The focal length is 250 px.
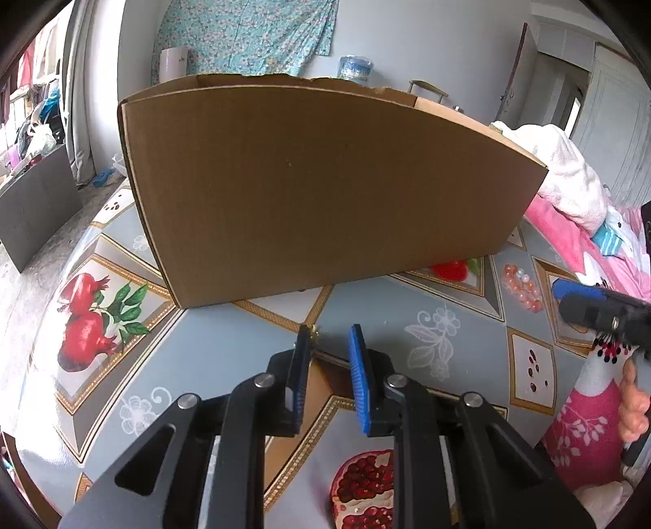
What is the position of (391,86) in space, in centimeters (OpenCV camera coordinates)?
(55.7, -158.5, 161.5)

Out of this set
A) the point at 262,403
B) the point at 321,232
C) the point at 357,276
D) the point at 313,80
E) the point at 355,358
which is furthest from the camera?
the point at 313,80

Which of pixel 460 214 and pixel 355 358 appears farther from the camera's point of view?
pixel 460 214

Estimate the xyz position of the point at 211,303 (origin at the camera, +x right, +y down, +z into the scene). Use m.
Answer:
(-0.066, 0.017, 0.134)

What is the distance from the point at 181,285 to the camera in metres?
0.115

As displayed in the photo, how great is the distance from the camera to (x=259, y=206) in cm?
9.7

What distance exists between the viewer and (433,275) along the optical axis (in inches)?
7.26

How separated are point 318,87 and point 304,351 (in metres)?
0.287

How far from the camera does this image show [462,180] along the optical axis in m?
0.120

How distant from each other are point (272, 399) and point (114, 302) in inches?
5.15

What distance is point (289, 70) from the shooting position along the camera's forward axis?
142.0 centimetres

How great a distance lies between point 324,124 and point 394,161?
0.125 ft

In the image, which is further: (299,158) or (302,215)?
(302,215)

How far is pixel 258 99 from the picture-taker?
0.208 ft

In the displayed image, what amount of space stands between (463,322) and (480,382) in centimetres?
4.7

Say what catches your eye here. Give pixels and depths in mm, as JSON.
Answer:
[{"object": "brown cardboard box", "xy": [325, 191], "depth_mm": 102}, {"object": "tabletop", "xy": [228, 326], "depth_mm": 129}]

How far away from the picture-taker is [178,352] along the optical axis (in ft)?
0.369

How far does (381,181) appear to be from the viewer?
10.6cm
